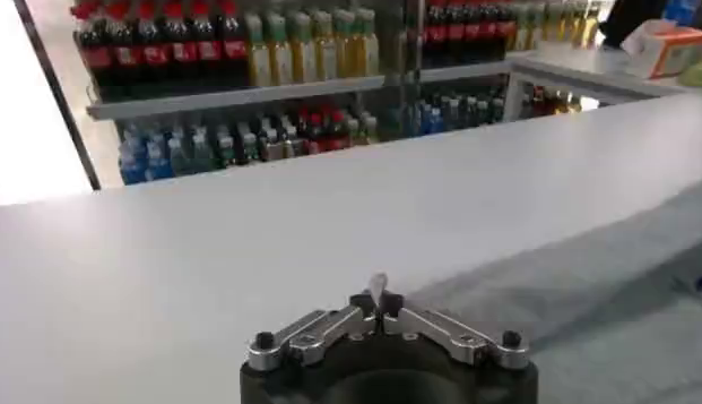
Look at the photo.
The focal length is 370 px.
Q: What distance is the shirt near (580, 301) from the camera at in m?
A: Its depth is about 0.260m.
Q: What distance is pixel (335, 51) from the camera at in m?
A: Its depth is about 1.199m.
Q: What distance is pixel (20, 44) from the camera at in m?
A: Its depth is about 1.406m.
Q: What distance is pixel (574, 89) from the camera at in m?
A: Its depth is about 1.050m.
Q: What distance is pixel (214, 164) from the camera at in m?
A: Its depth is about 1.214m.
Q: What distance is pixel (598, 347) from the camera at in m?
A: Its depth is about 0.226m.
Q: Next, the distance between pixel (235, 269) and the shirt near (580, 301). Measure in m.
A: Roughly 0.260m in a straight line.
